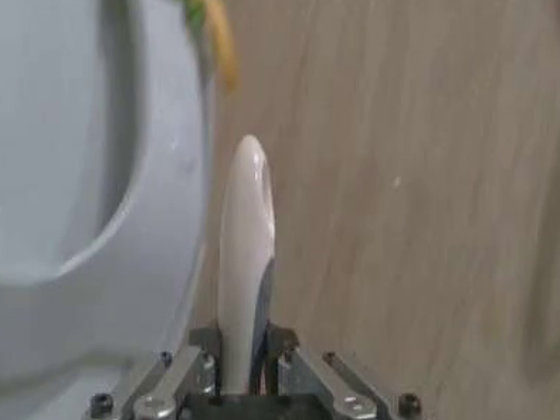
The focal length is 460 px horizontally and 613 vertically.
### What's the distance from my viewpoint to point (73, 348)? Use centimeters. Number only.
32.0

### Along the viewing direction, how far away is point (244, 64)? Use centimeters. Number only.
87.4

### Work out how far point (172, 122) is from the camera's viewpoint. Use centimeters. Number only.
40.7

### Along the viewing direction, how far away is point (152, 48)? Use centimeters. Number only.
41.9

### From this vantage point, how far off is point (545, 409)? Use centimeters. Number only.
56.5

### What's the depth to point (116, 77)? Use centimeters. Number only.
43.7

